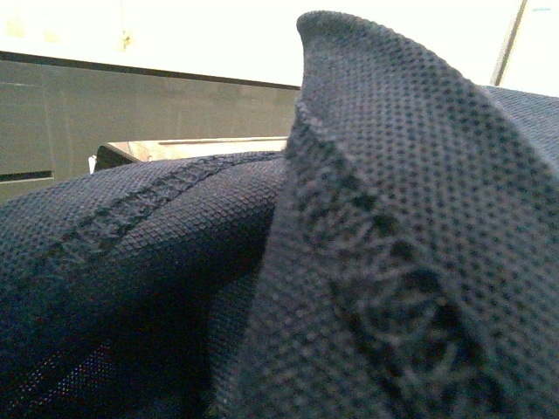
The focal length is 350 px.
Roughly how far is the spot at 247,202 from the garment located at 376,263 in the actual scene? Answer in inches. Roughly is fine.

1 in.

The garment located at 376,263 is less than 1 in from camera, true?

Nope.

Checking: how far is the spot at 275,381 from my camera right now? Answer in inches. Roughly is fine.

2 in.

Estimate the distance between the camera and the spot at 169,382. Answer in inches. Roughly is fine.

3 in.

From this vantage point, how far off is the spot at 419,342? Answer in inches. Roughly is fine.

2 in.

